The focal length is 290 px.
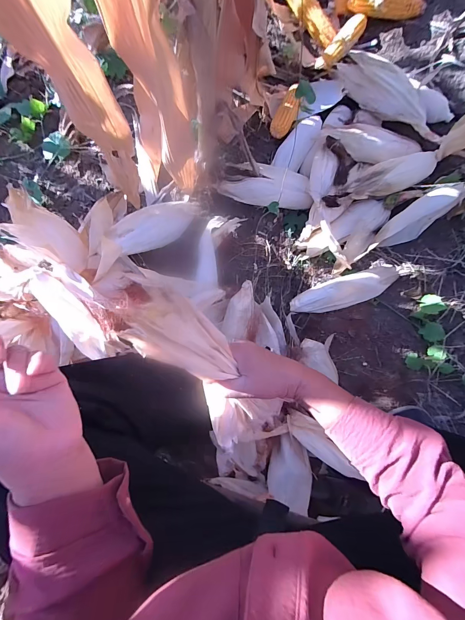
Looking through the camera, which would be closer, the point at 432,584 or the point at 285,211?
the point at 432,584

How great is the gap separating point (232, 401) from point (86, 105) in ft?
1.386

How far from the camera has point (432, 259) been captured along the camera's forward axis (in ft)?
2.120

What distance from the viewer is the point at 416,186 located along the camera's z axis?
65.3 centimetres

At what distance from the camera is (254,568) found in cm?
22.6

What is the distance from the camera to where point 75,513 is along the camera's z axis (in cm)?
24.0

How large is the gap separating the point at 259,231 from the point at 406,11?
655mm

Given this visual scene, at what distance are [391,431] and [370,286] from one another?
39.7 cm

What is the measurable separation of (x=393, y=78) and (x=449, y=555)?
0.824 meters

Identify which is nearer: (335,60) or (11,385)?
(11,385)

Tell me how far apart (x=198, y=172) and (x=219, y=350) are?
0.446 meters

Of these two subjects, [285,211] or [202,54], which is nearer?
[202,54]

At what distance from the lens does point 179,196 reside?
2.230 feet

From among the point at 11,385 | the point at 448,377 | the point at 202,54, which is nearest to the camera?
the point at 11,385

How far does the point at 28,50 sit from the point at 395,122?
71.2cm

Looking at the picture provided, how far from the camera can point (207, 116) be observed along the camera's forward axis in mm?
497

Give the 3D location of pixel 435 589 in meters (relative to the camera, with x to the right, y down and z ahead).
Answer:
(0.163, 0.225, 0.234)

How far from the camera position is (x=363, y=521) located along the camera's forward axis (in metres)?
0.611

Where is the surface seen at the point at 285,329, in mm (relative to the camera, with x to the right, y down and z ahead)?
(124, 44, 674)

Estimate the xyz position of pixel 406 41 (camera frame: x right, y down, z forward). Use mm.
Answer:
(442, -681, 738)

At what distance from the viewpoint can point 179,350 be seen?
294 millimetres

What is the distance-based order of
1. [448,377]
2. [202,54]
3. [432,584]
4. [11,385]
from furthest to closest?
1. [448,377]
2. [202,54]
3. [432,584]
4. [11,385]

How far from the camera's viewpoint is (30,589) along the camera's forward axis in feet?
0.751
